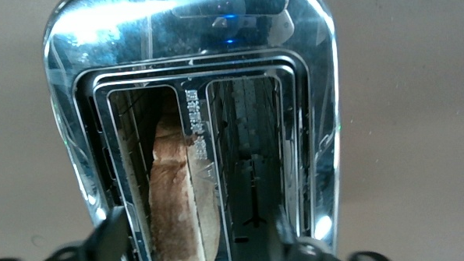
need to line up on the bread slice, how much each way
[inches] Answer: left by 0.3 inches, then up by 0.4 inches
